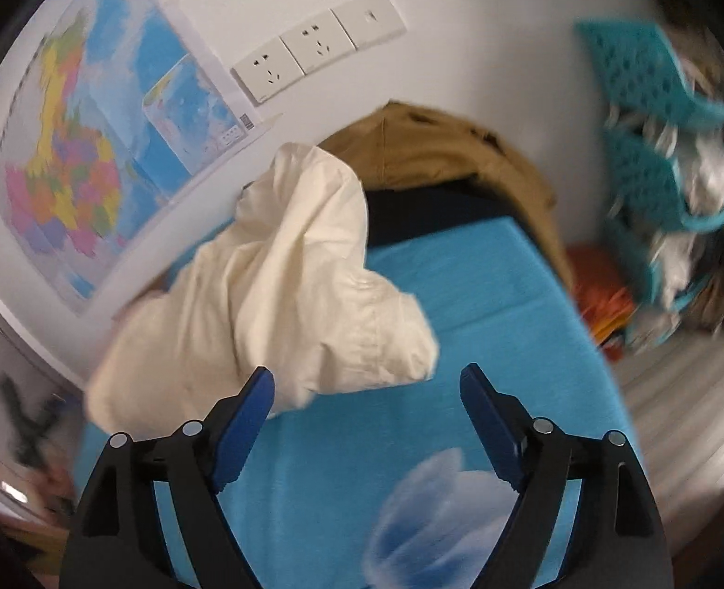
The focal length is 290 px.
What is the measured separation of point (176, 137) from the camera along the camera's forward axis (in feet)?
1.15

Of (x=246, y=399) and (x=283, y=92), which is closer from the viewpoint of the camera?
(x=246, y=399)

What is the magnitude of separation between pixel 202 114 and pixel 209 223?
8.06 inches

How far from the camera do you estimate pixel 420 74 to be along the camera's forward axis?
0.30m

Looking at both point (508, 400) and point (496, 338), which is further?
point (496, 338)

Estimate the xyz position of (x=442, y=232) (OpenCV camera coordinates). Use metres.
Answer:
(0.070, -0.055, 0.240)

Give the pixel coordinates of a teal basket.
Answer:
(644,87)

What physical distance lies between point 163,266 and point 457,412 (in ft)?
2.12

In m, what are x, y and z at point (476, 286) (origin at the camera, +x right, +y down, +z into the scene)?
(0.082, -0.006, 0.194)

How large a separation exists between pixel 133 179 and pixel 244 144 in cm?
25.1

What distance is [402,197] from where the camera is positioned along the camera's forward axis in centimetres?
24.0

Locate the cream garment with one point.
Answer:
[281,283]

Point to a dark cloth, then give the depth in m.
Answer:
[420, 213], 0.240 m

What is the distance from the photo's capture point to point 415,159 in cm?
22.1

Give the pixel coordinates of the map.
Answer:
(66, 180)

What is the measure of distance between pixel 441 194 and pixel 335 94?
0.24 m

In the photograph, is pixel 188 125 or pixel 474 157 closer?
pixel 474 157

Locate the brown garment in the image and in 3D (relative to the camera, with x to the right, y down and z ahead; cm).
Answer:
(448, 148), at (7.1, -12.1, 20.8)

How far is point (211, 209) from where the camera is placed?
45.0 cm

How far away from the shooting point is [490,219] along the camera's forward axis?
223mm

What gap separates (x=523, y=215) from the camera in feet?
0.71

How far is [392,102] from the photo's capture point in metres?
0.32
